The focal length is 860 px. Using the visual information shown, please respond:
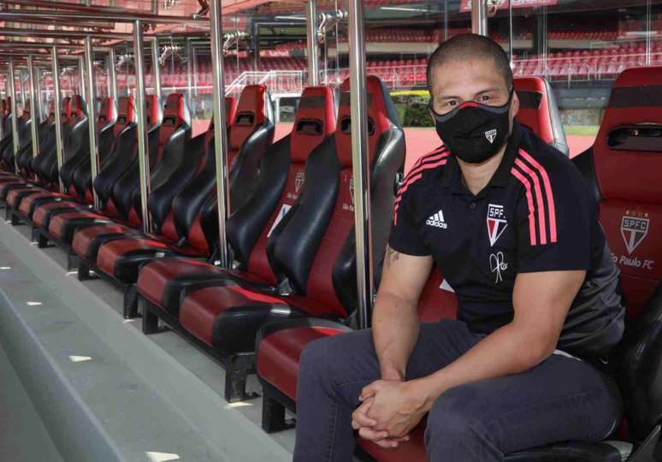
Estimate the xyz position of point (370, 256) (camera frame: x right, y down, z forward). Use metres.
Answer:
(0.10, 0.06, 2.21)

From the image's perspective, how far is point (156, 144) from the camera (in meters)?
4.73

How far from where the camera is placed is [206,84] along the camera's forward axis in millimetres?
4734

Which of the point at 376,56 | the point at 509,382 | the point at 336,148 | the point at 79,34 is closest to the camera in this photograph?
the point at 509,382

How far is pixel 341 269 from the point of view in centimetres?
243

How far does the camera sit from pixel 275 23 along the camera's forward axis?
4.02 m

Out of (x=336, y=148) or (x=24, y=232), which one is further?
(x=24, y=232)

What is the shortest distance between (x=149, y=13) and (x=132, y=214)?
1236mm

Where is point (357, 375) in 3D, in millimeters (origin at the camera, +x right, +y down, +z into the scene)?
(49, 264, 1583)

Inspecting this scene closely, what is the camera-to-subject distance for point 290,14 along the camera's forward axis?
3.82 meters

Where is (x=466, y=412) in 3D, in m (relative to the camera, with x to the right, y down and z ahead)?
(0.20, 0.27, 1.29)

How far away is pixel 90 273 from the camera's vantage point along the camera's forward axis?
419cm

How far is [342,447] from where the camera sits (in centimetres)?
159

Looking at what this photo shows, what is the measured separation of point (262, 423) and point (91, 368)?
108cm

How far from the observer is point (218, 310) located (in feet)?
7.62

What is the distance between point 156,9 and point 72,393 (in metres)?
2.03

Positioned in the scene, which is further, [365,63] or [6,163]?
[6,163]

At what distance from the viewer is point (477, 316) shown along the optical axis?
63.1 inches

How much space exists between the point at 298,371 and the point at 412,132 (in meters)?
1.60

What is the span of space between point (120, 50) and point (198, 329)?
438 centimetres

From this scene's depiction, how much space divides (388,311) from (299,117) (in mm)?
1490

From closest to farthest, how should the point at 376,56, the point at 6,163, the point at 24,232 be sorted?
the point at 376,56 < the point at 24,232 < the point at 6,163

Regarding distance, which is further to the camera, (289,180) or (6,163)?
(6,163)
